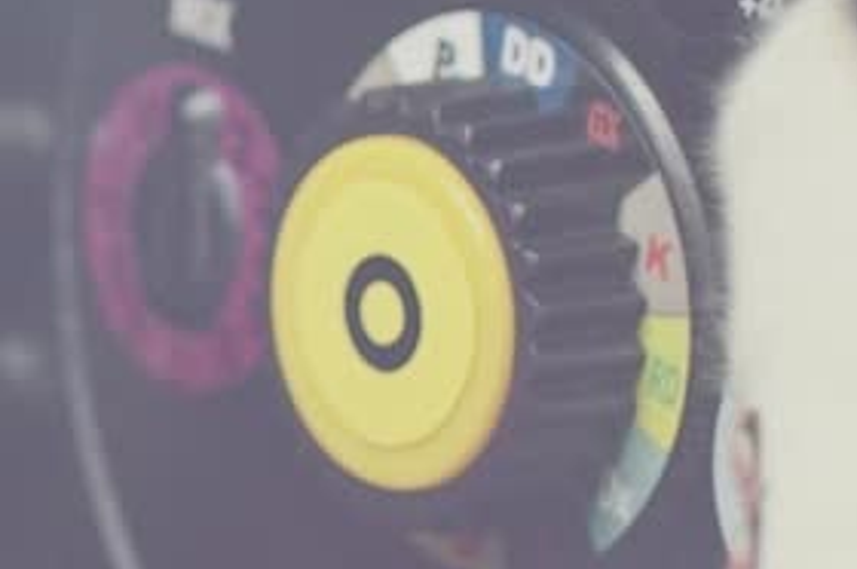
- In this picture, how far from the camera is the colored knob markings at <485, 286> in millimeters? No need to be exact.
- Seen from the camera, the colored knob markings at <485, 286> lies at a depth of 491 millimetres.
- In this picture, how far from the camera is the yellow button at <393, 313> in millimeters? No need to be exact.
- Seen from the camera, the yellow button at <393, 313> lies at a depth of 500 millimetres.
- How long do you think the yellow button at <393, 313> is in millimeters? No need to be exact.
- The real-world length of the yellow button at <393, 313> comes to approximately 30 millimetres.
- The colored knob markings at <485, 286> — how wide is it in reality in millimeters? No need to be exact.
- Edge to edge, the colored knob markings at <485, 286> spans 44 millimetres.
